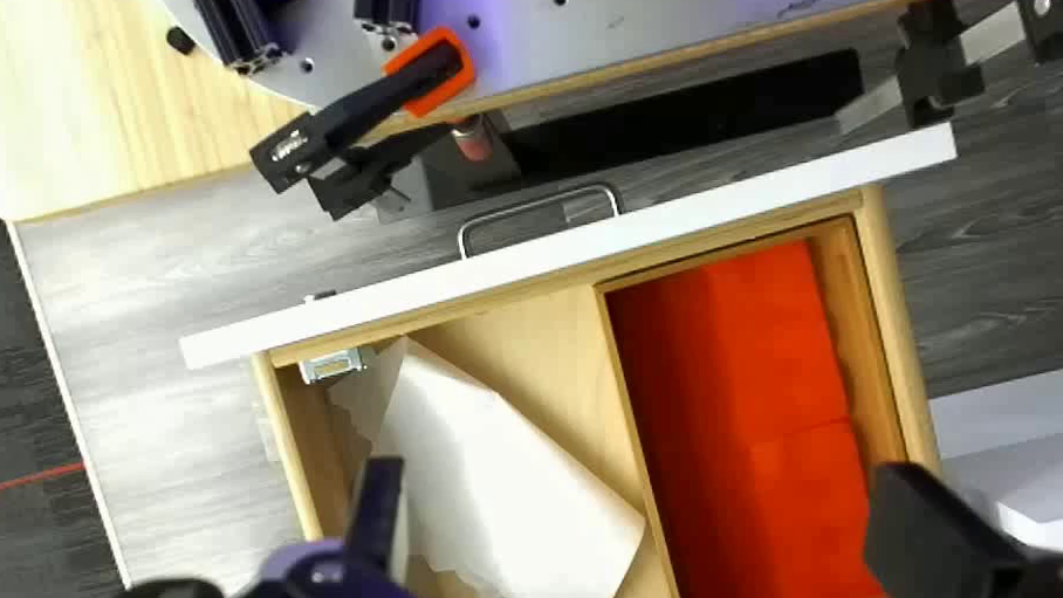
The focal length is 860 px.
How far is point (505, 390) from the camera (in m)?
0.602
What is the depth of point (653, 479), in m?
0.589
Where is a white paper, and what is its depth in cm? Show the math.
Pixel: (498, 499)
Opposite edges: (423, 556), (533, 423)
Apparent span = sqrt((533 - 423)^2 + (556 - 423)^2) = 173 px
Actual span: about 12.9 cm
Depth = focal length * actual span / apparent span = 860 * 12.9 / 173 = 64.1 cm
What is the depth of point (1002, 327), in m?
1.267
